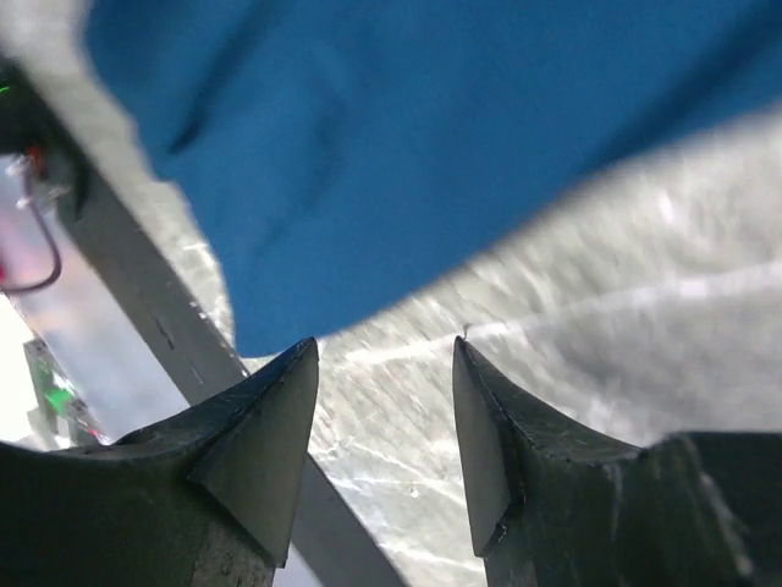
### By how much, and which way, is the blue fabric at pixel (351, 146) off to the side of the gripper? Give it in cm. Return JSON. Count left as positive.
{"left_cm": 1.4}

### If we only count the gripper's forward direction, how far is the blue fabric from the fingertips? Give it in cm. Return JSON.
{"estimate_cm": 7.9}

